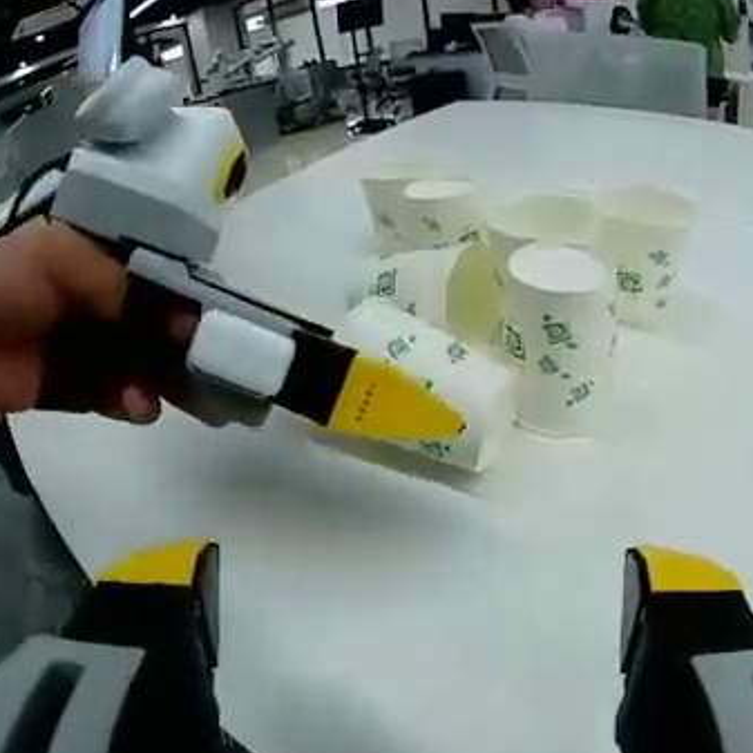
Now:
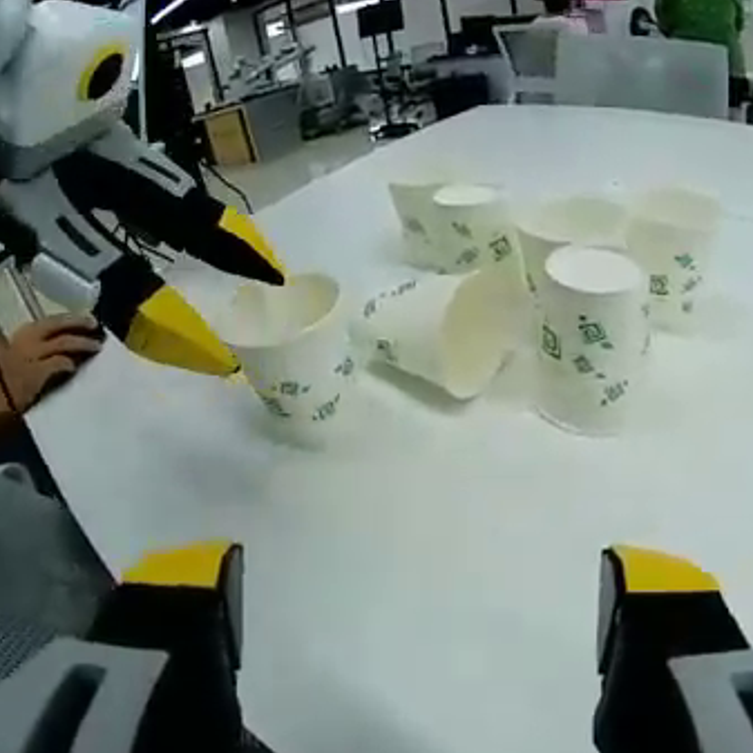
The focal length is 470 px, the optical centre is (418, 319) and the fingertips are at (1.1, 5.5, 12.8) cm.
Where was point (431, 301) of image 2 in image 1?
[400, 297]
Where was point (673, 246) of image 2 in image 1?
[647, 244]
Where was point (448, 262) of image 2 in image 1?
[417, 257]
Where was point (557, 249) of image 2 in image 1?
[523, 246]
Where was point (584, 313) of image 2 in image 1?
[548, 313]
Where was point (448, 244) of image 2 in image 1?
[417, 239]
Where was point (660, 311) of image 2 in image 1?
[632, 309]
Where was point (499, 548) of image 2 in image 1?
[470, 550]
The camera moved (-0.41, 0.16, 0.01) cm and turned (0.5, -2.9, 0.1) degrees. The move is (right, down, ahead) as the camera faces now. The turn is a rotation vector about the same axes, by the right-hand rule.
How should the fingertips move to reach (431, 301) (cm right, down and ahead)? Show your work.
Same point in image 1: (400, 297)
Lens distortion: small
Without the rotation = (400, 297) rotated by (-0.5, 2.9, -0.1) degrees = (424, 301)
Shift in x = 424 − 431 = -7 px, too small to triangulate
Depth ≈ 26.1 cm
Right of the camera = (x − centre x) × depth ÷ focal length = (431 − 418) × 26.1 ÷ 470 = 0.7 cm
Down from the camera = (y − centre y) × depth ÷ focal length = (301 − 319) × 26.1 ÷ 470 = -1.0 cm
Offset = (right, down, depth) − fingertips = (0.7, -1.0, 26.1) − (1.1, 5.5, 12.8) = (-0.4, -6.5, 13.3) cm
Would the fingertips close on that exact spot? no
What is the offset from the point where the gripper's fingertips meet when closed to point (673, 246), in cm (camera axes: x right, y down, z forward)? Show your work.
Same point in image 1: (647, 244)
Lens distortion: too large to triangulate
Depth ≈ 25.8 cm
Right of the camera ≈ 15.8 cm
Down from the camera ≈ -4.5 cm
Offset = (right, down, depth) − fingertips = (15.8, -4.5, 25.8) − (1.1, 5.5, 12.8) = (14.7, -10.0, 13.0) cm
Would the fingertips close on that exact spot? no
